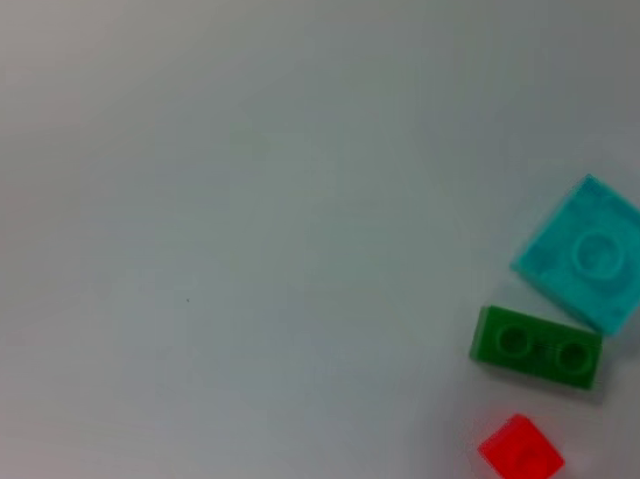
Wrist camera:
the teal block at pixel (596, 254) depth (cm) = 19.8
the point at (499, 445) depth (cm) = 19.6
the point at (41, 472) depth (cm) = 20.0
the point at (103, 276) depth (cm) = 20.7
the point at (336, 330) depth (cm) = 20.5
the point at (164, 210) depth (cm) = 21.0
